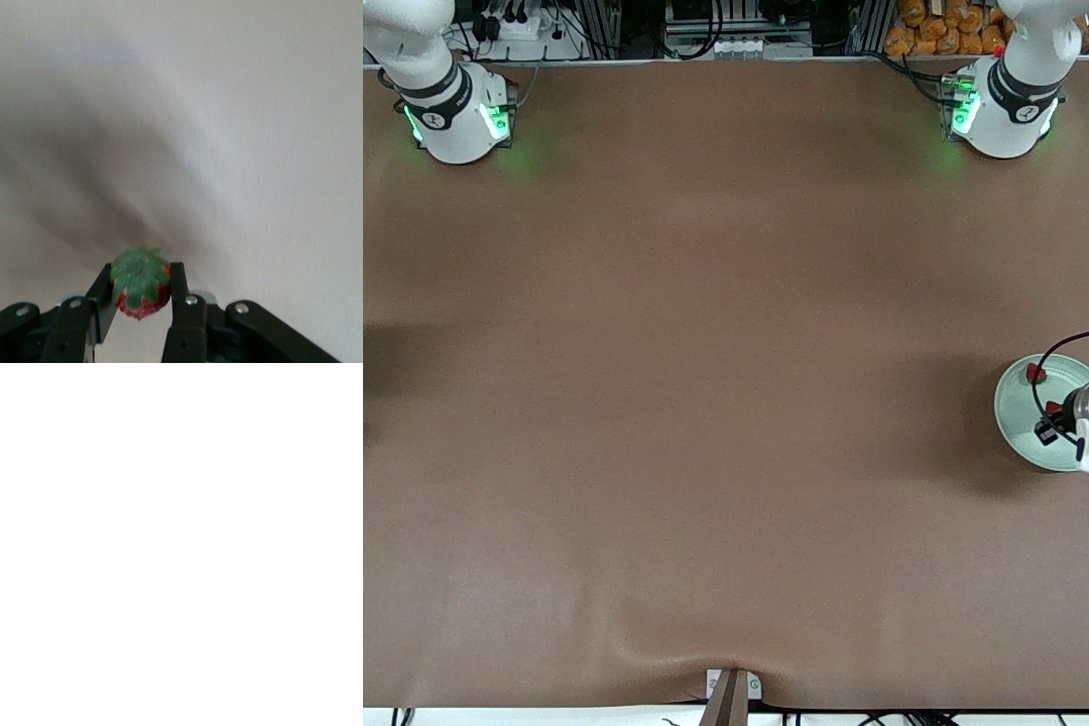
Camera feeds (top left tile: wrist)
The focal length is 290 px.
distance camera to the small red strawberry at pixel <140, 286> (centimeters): 12
